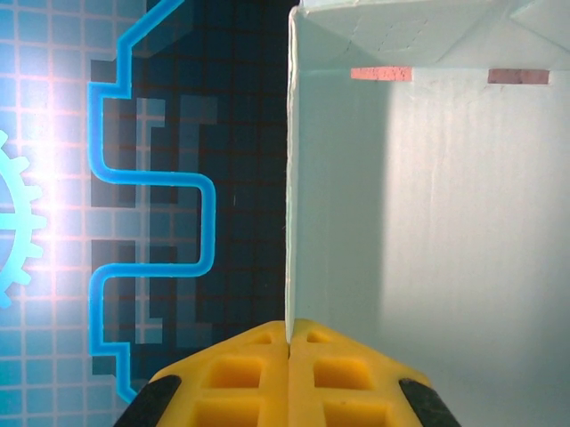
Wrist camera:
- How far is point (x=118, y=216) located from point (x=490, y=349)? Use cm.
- Approx. 41.8 cm.
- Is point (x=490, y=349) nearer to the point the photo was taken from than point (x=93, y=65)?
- Yep.
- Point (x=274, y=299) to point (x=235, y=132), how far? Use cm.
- Approx. 22.4 cm.
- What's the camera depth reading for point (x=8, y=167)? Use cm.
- Approx. 40.6 cm.
